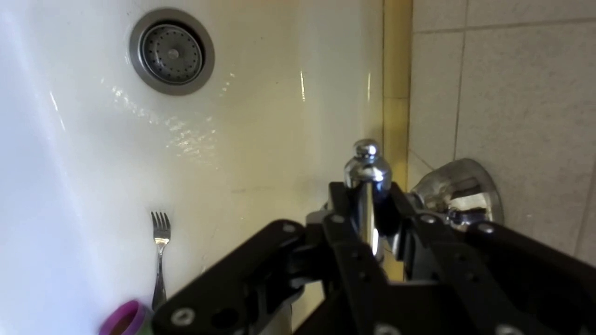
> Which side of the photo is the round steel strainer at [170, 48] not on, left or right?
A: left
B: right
B
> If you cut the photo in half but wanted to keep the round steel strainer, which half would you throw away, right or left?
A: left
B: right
B
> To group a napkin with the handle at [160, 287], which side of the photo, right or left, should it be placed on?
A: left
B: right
A
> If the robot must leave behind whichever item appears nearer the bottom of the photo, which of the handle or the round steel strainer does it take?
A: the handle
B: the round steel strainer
B
